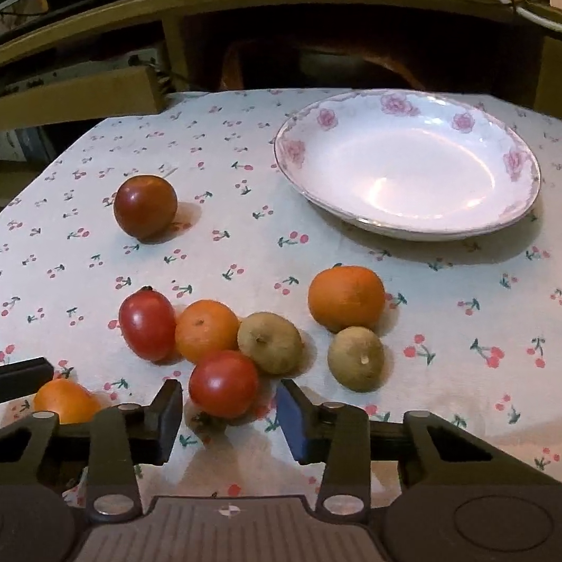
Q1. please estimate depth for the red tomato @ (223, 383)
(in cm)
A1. 15.6 centimeters or so.

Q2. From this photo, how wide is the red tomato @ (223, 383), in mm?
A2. 29 millimeters, roughly.

